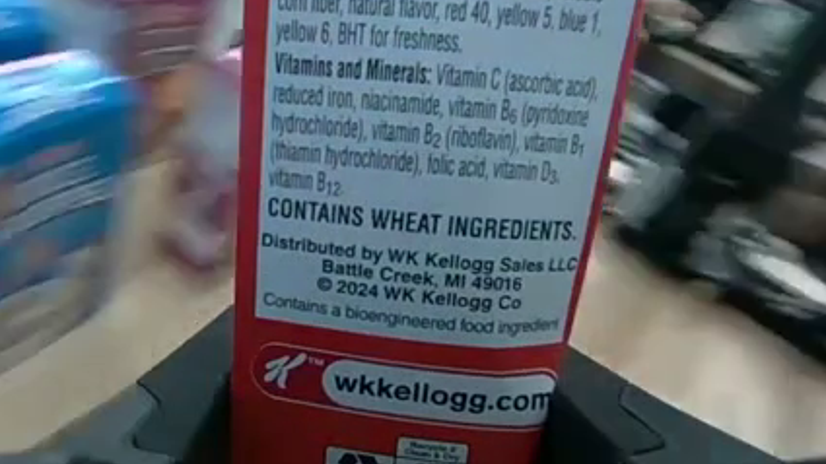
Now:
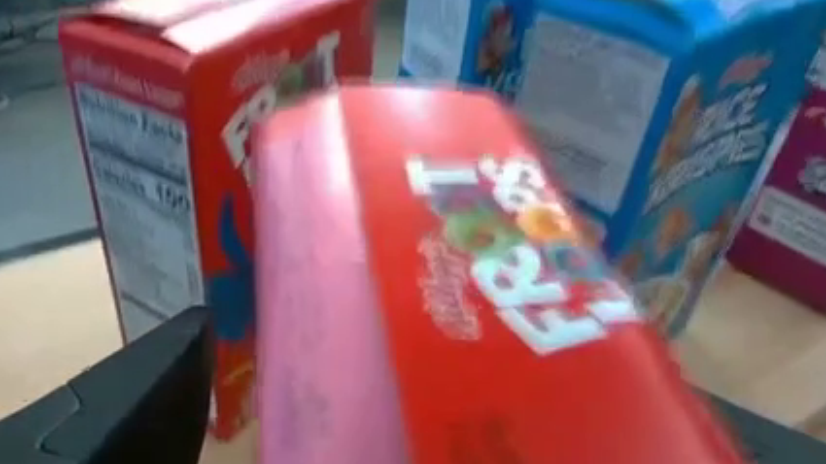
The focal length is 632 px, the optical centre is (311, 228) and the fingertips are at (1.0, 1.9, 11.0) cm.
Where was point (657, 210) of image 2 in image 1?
[11, 245]
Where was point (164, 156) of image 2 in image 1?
out of view
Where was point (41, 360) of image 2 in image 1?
out of view
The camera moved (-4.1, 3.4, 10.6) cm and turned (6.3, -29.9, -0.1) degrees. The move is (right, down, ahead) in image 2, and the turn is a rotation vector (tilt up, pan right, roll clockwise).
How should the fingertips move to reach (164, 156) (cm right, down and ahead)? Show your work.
Same point in image 1: out of view, so can't triangulate
Depth by eye ≈ 14.3 cm
Right of the camera = (x − centre x) × depth / focal length = (164 − 311) × 14.3 / 632 = -3.3 cm
Down from the camera = (y − centre y) × depth / focal length = (156 − 228) × 14.3 / 632 = -1.6 cm
From the fingertips = (right, down, depth) − fingertips = (-3.3, -1.6, 14.3) − (1.0, 1.9, 11.0) = (-4.3, -3.5, 3.3) cm
Between the fingers? no
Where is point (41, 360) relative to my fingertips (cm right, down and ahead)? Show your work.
Same point in image 1: out of view, so can't triangulate
Depth by eye ≈ 21.8 cm
Right of the camera = (x − centre x) × depth / focal length = (41 − 311) × 21.8 / 632 = -9.3 cm
Down from the camera = (y − centre y) × depth / focal length = (360 − 228) × 21.8 / 632 = 4.6 cm
From the fingertips = (right, down, depth) − fingertips = (-9.3, 4.6, 21.8) − (1.0, 1.9, 11.0) = (-10.3, 2.7, 10.8) cm
Between the fingers? no
